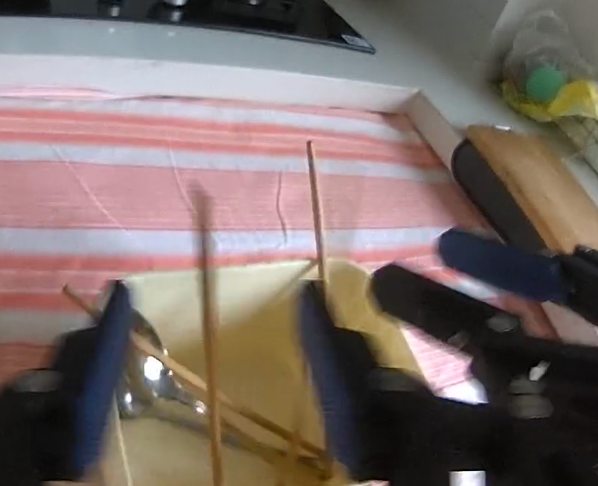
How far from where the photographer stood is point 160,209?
0.402m

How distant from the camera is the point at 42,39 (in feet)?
1.357

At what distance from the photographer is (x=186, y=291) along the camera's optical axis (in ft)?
0.749

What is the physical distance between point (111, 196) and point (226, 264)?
0.121 meters

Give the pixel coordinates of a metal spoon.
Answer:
(153, 379)

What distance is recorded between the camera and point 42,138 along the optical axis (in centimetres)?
39.3

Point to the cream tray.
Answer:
(254,427)

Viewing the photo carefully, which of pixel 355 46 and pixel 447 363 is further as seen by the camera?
pixel 355 46

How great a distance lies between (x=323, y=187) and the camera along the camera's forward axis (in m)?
0.513

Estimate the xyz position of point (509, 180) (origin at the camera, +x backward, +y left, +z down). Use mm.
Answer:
(-563, -283, -72)

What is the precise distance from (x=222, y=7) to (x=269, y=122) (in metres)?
0.223

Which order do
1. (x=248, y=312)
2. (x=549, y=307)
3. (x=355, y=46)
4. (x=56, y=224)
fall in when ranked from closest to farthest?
(x=248, y=312)
(x=56, y=224)
(x=549, y=307)
(x=355, y=46)

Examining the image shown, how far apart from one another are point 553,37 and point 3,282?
94.9 centimetres

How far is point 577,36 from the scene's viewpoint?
29.41 inches

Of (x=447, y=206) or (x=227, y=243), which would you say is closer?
(x=227, y=243)

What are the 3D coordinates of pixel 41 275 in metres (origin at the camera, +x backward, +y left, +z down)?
(-0.312, 0.194, 0.030)

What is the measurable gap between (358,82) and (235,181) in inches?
10.53

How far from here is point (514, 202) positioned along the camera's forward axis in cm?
54.9

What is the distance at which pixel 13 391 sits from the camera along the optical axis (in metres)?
0.077
